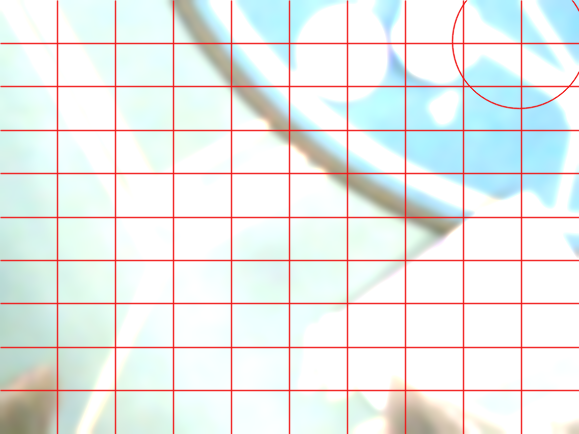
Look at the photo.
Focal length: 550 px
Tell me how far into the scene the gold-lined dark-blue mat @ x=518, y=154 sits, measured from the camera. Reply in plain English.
Around 30.7 cm.
